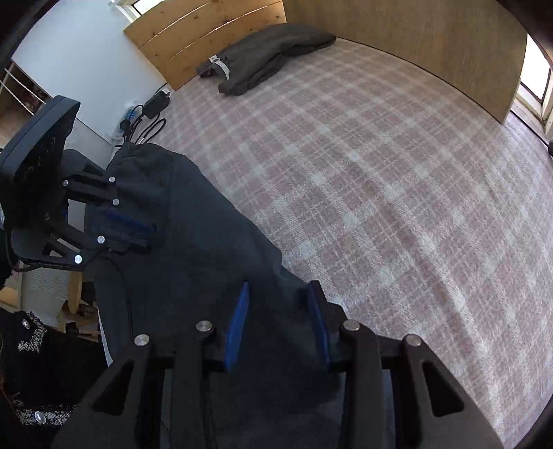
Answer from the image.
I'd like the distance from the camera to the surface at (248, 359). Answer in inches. 4.3 inches
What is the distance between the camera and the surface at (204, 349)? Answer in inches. 2.5 inches
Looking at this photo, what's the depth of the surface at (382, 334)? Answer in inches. 4.1 inches
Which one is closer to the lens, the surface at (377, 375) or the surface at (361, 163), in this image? the surface at (377, 375)
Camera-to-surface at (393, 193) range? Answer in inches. 5.2 inches
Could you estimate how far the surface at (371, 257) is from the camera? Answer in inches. 4.9 inches
